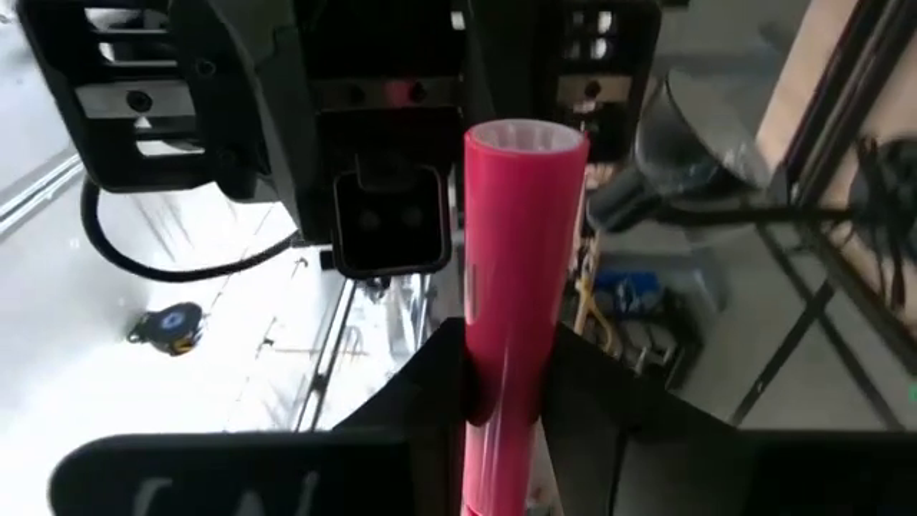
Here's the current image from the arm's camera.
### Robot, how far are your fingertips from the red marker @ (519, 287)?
1.4in from the fingertips.

